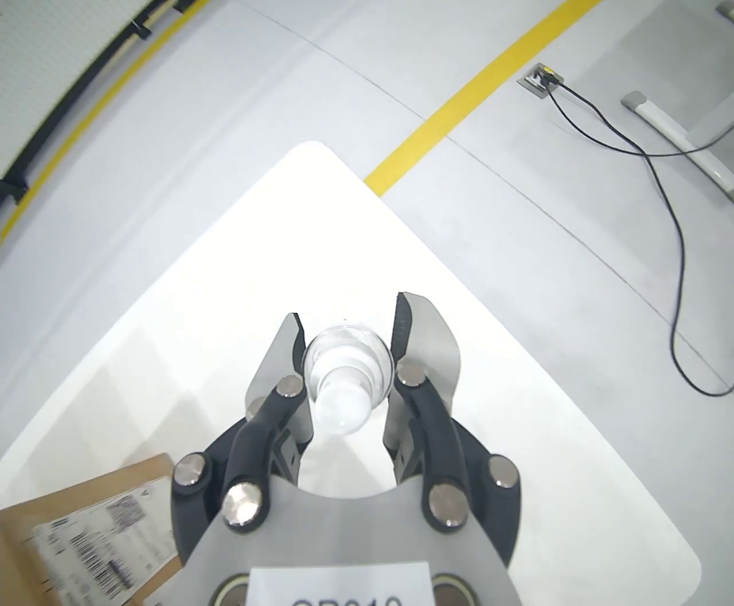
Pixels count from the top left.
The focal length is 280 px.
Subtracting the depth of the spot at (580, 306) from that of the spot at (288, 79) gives 41.8 centimetres.
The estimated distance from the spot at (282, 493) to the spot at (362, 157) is 116.6 centimetres.
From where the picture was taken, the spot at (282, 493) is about 6.0 centimetres away.
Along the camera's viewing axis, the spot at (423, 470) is 6.6 centimetres out.
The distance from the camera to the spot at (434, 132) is 98.9 centimetres.
